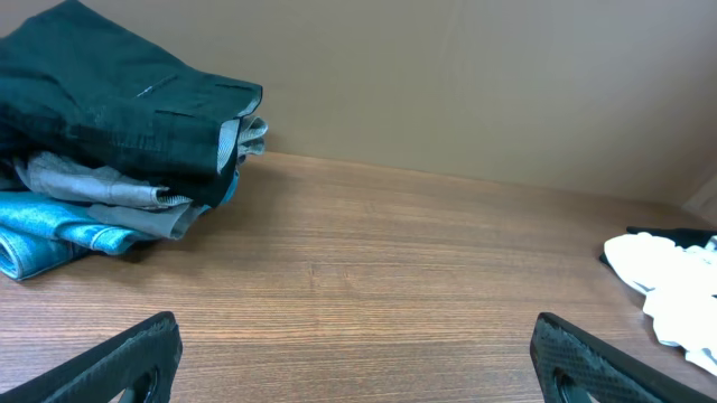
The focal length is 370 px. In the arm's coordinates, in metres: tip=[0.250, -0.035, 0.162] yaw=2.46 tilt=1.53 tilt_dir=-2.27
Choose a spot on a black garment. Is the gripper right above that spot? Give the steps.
Black garment: pixel (105, 100)
Spot straight below the gripper: below the picture
Gap right in the picture ≈ -0.197 m
Gap up in the picture ≈ 0.224 m
Picture right, in the arm's axes = (cos(yaw), sin(yaw)) = (cos(2.46), sin(2.46)) = (-0.777, 0.630)
Picture up, in the arm's axes = (-sin(yaw), cos(yaw)) = (-0.630, -0.777)
Move = gap right × picture right + gap up × picture up = -0.197 × (-0.777, 0.630) + 0.224 × (-0.630, -0.777) = (0.012, -0.298) m
Goal = tip + move = (0.250, -0.035) + (0.012, -0.298) = (0.262, -0.333) m
Length of the move = √(0.012² + (-0.298)²) = 0.298 m
Lined up (within 0.02 m)? 0.298 ≥ 0.02, so no
